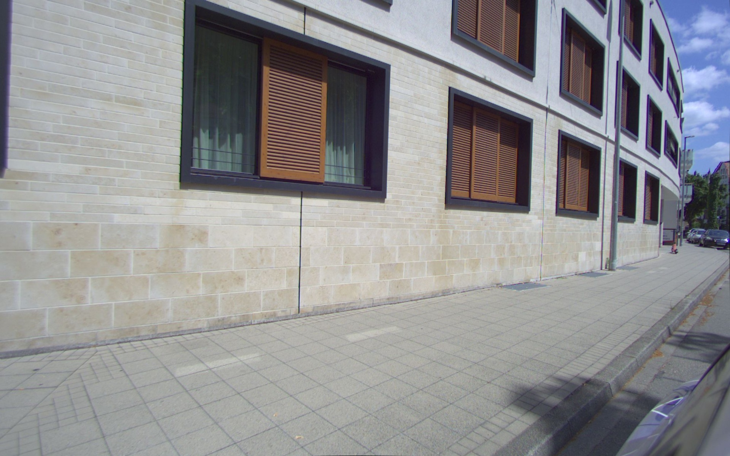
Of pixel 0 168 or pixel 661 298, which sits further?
pixel 661 298

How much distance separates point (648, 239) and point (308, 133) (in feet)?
53.6

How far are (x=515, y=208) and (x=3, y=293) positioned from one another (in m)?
8.30

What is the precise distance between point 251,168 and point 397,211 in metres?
2.40

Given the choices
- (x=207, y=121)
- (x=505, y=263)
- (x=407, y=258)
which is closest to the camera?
(x=207, y=121)

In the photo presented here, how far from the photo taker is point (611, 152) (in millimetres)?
12114

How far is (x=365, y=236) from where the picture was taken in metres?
5.83

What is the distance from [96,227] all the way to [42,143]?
0.89m

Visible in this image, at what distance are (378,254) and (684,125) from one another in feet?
97.2

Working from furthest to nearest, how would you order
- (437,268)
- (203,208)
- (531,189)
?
(531,189) → (437,268) → (203,208)

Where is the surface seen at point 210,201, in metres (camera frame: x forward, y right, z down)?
(4.53, -1.79, -0.26)

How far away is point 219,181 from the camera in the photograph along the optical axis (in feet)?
14.9

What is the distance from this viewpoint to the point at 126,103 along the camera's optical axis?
4012 mm

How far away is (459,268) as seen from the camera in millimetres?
7138

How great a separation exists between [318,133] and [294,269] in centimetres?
194

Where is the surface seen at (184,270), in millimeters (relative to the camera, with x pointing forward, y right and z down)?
(4342, -2023, 516)

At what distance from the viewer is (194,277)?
174 inches

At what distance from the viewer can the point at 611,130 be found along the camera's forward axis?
12.1 m

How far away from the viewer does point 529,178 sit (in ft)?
28.5

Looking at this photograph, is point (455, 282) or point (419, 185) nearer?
point (419, 185)

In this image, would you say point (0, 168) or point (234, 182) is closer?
point (0, 168)

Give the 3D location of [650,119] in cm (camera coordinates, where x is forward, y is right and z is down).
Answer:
(1553, 1194, -411)

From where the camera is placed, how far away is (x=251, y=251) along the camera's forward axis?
4803 mm
